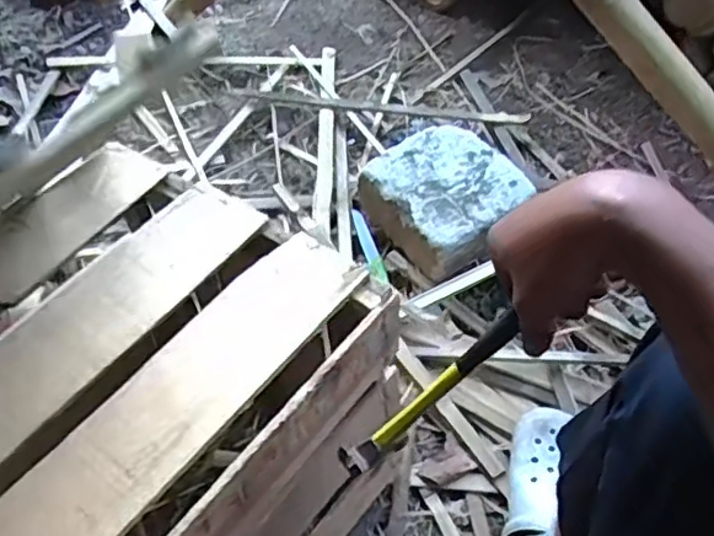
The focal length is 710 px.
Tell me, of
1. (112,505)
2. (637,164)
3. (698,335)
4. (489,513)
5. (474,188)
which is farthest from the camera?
(637,164)

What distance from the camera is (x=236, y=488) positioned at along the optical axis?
517mm

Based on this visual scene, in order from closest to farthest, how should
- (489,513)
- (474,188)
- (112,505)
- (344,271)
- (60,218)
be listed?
(112,505) < (344,271) < (60,218) < (489,513) < (474,188)

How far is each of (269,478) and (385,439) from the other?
10.2cm

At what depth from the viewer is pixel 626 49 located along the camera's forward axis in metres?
0.74

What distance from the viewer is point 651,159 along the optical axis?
1172 millimetres

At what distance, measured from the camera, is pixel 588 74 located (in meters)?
1.29

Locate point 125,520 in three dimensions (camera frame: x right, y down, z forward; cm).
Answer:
(-16.0, 17.4, 48.7)

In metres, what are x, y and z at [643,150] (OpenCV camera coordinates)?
(0.480, -0.197, 1.183)

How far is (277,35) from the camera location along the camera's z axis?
1.36 m

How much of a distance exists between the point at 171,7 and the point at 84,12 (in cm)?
17.7

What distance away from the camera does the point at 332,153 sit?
1132 mm

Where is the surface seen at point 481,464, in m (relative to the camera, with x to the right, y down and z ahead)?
(0.153, 0.241, 0.867)

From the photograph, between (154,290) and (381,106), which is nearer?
(154,290)

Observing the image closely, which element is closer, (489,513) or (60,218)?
(60,218)

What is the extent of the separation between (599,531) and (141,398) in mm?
351

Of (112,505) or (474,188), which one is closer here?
(112,505)

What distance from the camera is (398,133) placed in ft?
4.00

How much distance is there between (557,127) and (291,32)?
53.7 cm

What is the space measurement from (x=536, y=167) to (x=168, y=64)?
962 millimetres

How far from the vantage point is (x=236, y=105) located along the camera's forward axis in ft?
4.04

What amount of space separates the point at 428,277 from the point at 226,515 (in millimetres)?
555

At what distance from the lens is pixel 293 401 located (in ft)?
1.79
